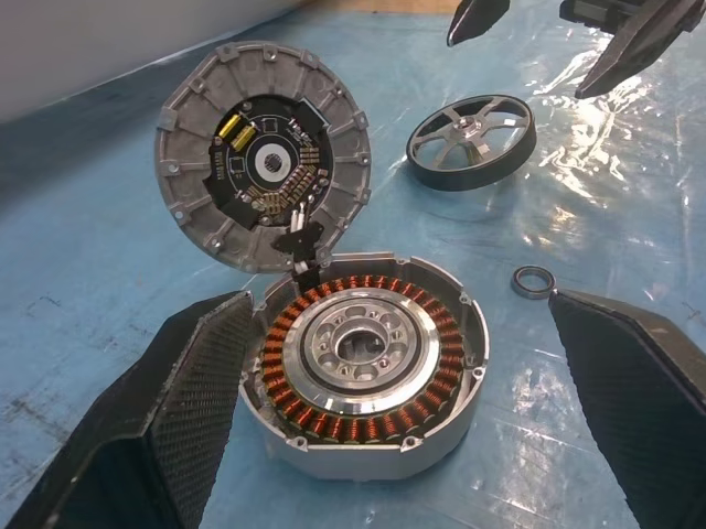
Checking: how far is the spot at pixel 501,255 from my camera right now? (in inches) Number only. 9.3
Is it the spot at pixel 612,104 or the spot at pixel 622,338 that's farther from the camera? spot at pixel 612,104
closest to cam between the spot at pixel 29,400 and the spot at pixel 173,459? spot at pixel 173,459
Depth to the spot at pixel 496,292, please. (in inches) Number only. 8.6
